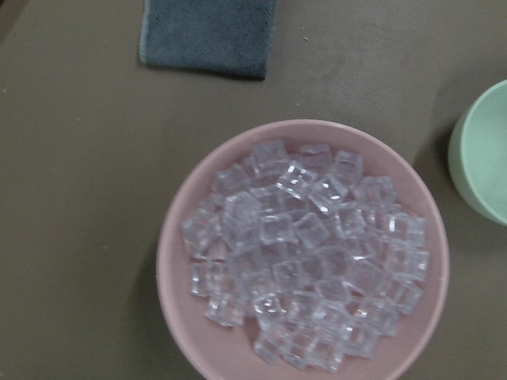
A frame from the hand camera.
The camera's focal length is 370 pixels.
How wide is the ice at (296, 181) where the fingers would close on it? Probably around 0.024 m.
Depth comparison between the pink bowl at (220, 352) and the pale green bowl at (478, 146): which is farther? The pale green bowl, it's more distant.
